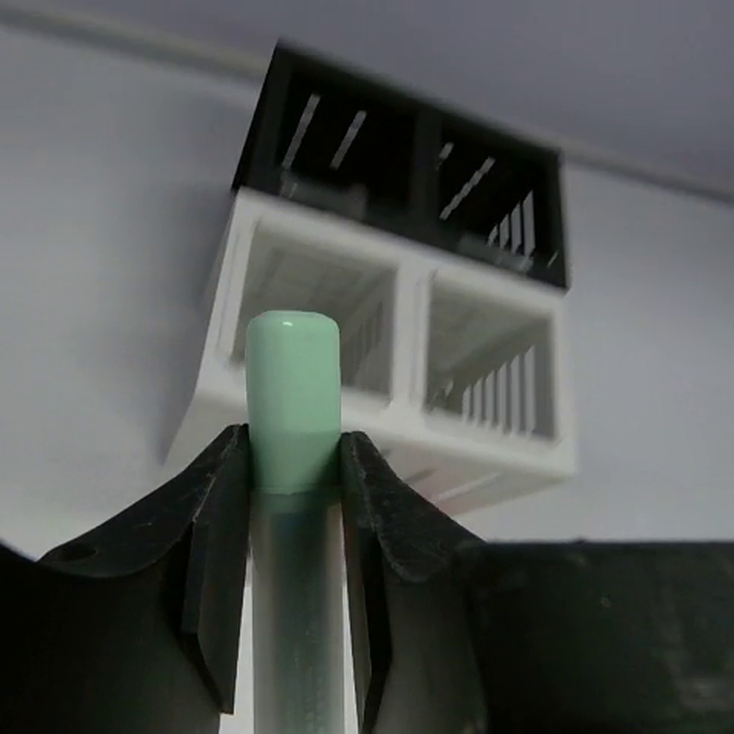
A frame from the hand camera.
<question>How much distance separates the camera from the black box, in cm? Round it. Reply in plain English.</question>
<answer>The depth of the black box is 37 centimetres.</answer>
<question>Let me know the length of the black box. (Unit: cm) Round it. Reply in plain English.</question>
<answer>The physical length of the black box comes to roughly 19 centimetres.</answer>
